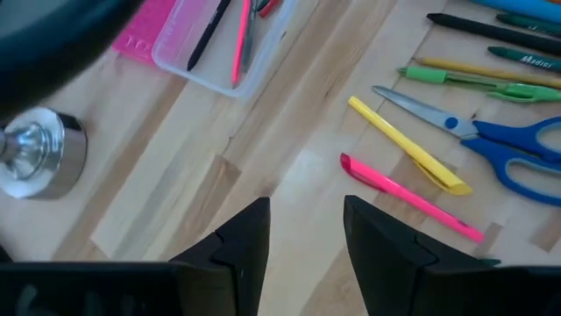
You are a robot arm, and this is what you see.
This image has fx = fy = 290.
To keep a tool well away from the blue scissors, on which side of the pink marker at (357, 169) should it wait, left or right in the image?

left

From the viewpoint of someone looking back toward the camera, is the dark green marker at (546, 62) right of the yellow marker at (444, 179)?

no

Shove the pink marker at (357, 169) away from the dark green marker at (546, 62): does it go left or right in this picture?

left

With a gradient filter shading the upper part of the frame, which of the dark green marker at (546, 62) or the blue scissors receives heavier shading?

the dark green marker

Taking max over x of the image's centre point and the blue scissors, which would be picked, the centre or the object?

the object

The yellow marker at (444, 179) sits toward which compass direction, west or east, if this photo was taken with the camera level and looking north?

east

